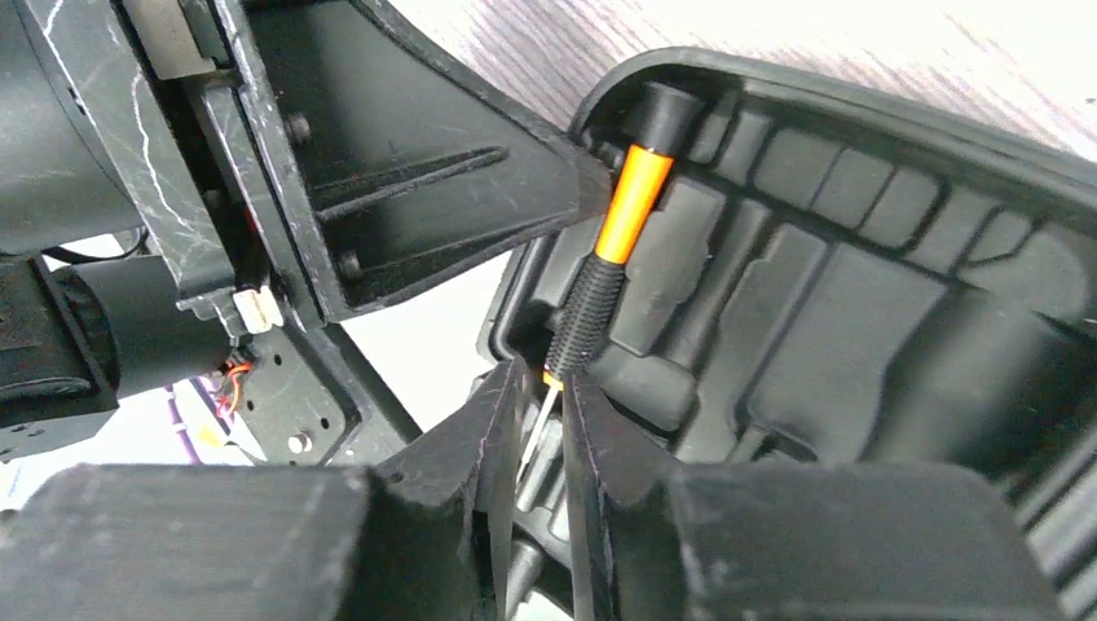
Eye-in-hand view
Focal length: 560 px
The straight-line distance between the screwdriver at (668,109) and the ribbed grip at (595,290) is 5.2 centimetres.
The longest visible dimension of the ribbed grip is 3.7 centimetres.
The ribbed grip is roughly 1.3 centimetres across.
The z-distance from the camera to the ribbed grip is 16.1 centimetres.
